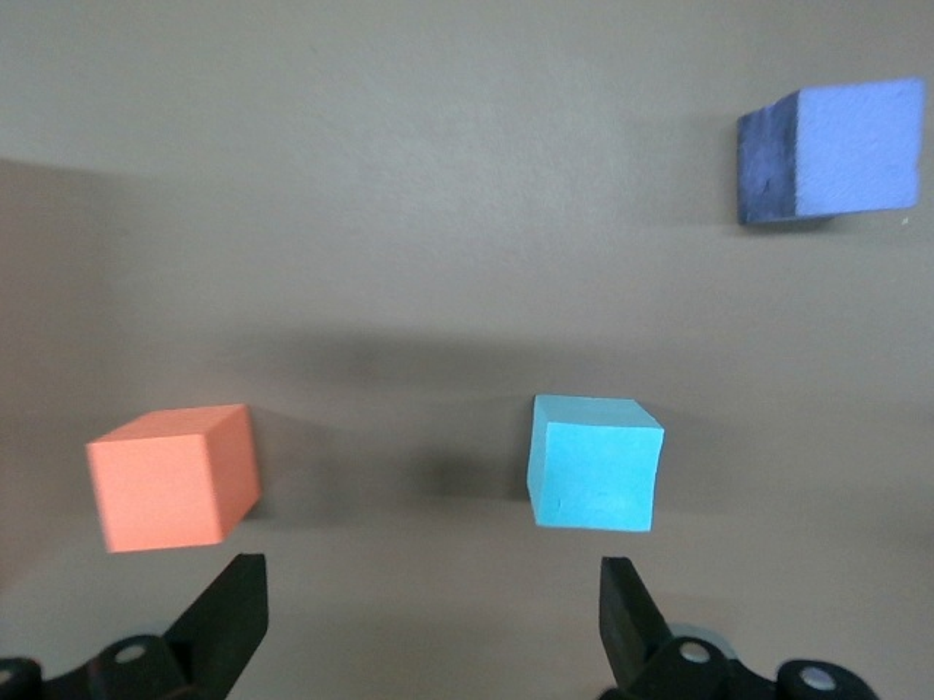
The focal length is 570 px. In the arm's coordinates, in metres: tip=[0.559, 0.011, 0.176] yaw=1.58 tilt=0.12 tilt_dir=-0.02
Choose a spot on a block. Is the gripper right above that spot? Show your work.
Block: at (172, 474)
Where the gripper would land: (455, 396)
Error right in the image ≈ -0.145 m
Error up in the image ≈ -0.022 m
Image right, in the arm's axes = (cos(yaw), sin(yaw)) = (cos(1.58), sin(1.58)) = (-0.009, 1.000)
Image up, in the arm's axes = (-sin(yaw), cos(yaw)) = (-1.000, -0.009)
Move = error right × image right + error up × image up = -0.145 × (-0.009, 1.000) + (-0.022) × (-1.000, -0.009) = (0.023, -0.145) m
Goal = tip + move = (0.559, 0.011) + (0.023, -0.145) = (0.582, -0.134) m
Distance to move = √(0.023² + (-0.145)²) = 0.147 m
Lined up (within 0.02 m)? 0.147 ≥ 0.02, so no
